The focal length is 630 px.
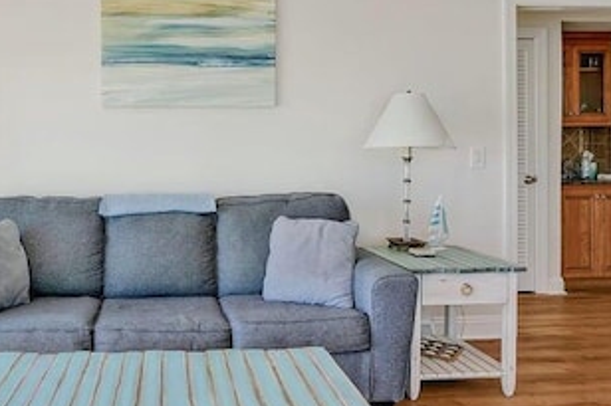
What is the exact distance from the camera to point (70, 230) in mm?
2857

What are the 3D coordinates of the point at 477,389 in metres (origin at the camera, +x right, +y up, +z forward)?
(0.75, -0.84, 3.15)

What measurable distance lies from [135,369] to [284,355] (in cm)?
49

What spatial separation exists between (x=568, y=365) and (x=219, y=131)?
2.14 meters

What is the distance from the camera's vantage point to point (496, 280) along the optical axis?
3.02m

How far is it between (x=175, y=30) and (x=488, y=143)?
1.87 meters

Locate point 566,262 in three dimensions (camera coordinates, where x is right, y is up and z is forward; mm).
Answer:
(1978, -444, 5446)

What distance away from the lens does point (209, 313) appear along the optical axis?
2.61m

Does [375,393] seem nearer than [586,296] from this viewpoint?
Yes

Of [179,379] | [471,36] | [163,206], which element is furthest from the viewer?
[471,36]

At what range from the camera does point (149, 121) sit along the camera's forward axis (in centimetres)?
326

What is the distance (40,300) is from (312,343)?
1216 millimetres

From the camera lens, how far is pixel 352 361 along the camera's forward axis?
2.68 meters

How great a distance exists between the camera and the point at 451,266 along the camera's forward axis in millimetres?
2951

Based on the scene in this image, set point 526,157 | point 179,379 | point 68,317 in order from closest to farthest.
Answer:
point 179,379 < point 68,317 < point 526,157

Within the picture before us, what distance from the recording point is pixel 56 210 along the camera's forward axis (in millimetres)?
2887

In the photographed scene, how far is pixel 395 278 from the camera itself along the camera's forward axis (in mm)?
2694

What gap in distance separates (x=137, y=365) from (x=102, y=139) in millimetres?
1657

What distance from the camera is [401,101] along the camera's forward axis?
324 centimetres

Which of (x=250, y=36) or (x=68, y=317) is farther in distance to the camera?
(x=250, y=36)

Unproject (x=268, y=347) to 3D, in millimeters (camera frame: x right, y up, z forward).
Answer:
(-160, -570, 2546)

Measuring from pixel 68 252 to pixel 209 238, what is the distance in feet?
2.23
